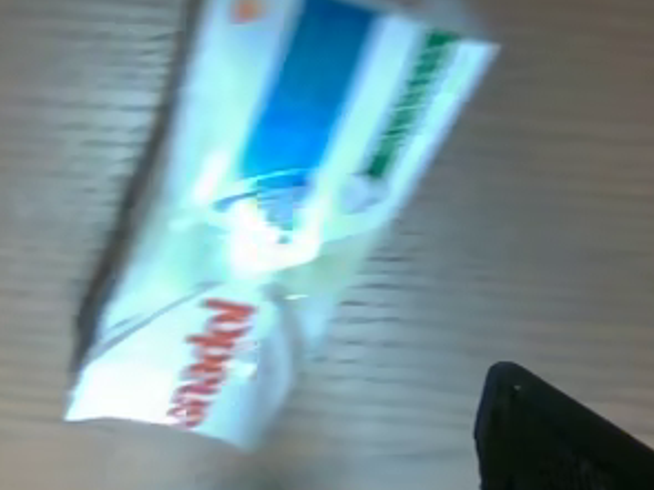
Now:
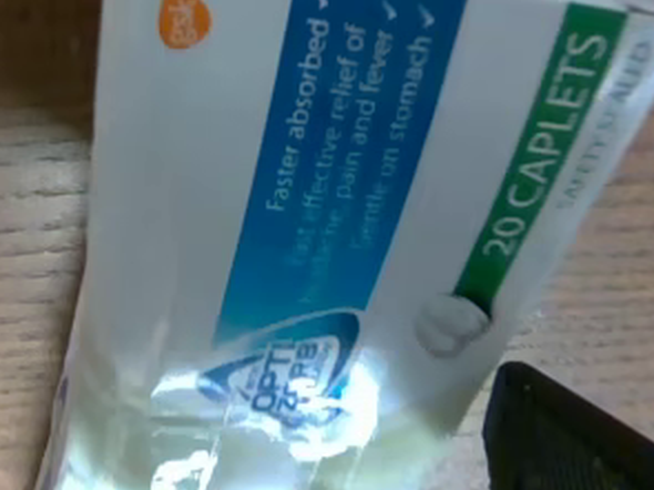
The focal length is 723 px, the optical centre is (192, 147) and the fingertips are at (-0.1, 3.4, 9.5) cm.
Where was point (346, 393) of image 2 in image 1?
[298, 227]
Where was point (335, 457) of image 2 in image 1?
[289, 269]
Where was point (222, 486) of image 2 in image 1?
[221, 277]
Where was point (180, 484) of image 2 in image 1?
[198, 271]
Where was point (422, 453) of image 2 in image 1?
[339, 279]
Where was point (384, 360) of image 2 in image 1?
[321, 209]
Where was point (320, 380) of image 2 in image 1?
[284, 215]
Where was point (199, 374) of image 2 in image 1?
[221, 204]
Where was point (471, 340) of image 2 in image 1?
[367, 206]
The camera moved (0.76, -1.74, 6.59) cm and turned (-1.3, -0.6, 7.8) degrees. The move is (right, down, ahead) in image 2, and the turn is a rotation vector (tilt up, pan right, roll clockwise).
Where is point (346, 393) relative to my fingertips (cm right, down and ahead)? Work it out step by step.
Match in image 1: (298, 227)
Lens distortion: small
With the camera's turn undone = (298, 227) rotated by (1.3, 0.6, -7.8) degrees = (314, 195)
Shift in y = 195 - 393 = -198 px
Pixels from centre = 195 - 147 = 48 px
Depth = (focal length × move down - pixels from centre × move ahead) / shift = (723 × (-1.74) - 48 × 6.59) / (-198) = (-1258.02 - 316.32) / (-198) = -1574.34 / (-198) = 8.0 cm
Right of the camera = (x - centre x) × depth / focal length = (346 - 192) × 8.0 / 723 = 1.7 cm
Down from the camera = (y - centre y) × depth / focal length = (393 - 147) × 8.0 / 723 = 2.7 cm
From the fingertips = (right, down, depth) - fingertips = (1.7, 2.7, 8.0) - (-0.1, 3.4, 9.5) = (1.8, -0.7, -1.5) cm
Between the fingers? maybe
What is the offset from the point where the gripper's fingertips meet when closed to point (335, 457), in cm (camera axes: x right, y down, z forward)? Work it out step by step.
Match in image 1: (289, 269)
Lens distortion: small
With the camera's turn undone = (289, 269) rotated by (1.3, 0.6, -7.8) degrees = (311, 238)
Shift in y = 238 - 457 = -219 px
Pixels from centre = 238 - 147 = 91 px
Depth = (focal length × move down - pixels from centre × move ahead) / shift = (723 × (-1.74) - 91 × 6.59) / (-219) = (-1258.02 - 599.69) / (-219) = -1857.71 / (-219) = 8.5 cm
Right of the camera = (x - centre x) × depth / focal length = (335 - 192) × 8.5 / 723 = 1.7 cm
Down from the camera = (y - centre y) × depth / focal length = (457 - 147) × 8.5 / 723 = 3.6 cm
From the fingertips = (right, down, depth) - fingertips = (1.7, 3.6, 8.5) - (-0.1, 3.4, 9.5) = (1.8, 0.2, -1.0) cm
Between the fingers? yes
